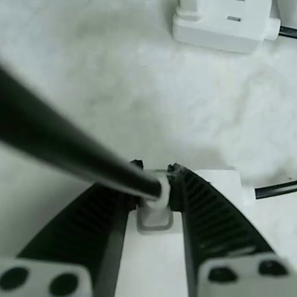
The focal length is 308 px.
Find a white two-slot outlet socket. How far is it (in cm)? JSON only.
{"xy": [222, 16], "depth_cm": 16.0}
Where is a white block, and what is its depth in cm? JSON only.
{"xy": [222, 177], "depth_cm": 14.4}
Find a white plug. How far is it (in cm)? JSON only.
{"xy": [154, 217], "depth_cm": 12.4}
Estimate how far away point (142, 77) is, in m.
0.173
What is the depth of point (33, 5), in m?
0.184
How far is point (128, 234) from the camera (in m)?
0.154
